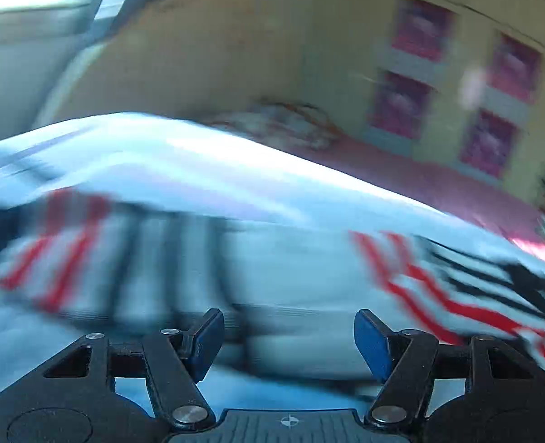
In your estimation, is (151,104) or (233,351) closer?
(233,351)

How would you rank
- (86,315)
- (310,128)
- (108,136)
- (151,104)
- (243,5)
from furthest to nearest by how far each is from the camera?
(310,128), (243,5), (151,104), (108,136), (86,315)

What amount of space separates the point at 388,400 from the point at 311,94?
104.11 inches

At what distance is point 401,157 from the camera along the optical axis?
1906 millimetres

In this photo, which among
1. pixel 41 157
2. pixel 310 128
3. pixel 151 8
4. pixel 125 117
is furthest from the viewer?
pixel 310 128

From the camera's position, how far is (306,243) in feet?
0.93

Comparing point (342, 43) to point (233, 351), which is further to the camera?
point (342, 43)

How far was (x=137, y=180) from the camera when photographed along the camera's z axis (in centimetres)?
30.7

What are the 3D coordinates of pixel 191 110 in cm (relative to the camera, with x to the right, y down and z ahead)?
(-31.5, -42.8, 124.1)

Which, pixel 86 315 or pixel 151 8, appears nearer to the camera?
pixel 86 315

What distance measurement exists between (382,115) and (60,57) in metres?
2.23

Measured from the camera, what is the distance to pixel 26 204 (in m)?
0.23

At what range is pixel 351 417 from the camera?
0.06 metres

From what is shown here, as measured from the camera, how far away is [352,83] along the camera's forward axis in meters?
2.36

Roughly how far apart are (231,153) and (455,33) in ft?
7.95

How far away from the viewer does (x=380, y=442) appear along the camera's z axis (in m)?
0.05

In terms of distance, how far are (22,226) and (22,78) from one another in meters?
0.66

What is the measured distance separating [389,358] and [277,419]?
48 millimetres

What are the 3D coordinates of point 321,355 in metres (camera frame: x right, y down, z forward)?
(0.028, 0.076, 0.182)

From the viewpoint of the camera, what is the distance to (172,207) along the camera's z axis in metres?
0.28

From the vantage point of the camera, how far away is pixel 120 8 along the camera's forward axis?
2.180 feet

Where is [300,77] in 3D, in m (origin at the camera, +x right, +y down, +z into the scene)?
(0.205, -1.117, 2.453)

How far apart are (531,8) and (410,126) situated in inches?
58.58
